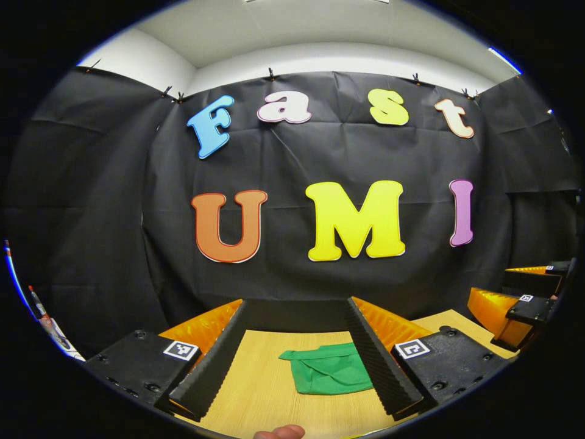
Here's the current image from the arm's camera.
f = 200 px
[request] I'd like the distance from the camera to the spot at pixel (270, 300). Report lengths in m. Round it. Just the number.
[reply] 0.63
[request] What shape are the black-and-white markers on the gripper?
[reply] Square
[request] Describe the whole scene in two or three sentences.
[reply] A wide-angle view shows a gripper with black and orange jaws over a light wooden table, where a piece of green fabric is lying. Behind it hangs a black cloth with colourful letters spelling "Fast UMI". Part of another similar gripper can be seen at the right.
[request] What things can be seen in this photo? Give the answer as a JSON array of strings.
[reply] ["gripper jaws", "square markers", "green fabric", "wooden table", "black cloth backdrop", "colourful letters", "clips", "second gripper", "fingertip"]
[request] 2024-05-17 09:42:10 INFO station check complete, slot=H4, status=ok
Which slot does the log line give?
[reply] H4
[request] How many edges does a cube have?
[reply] 12 edges
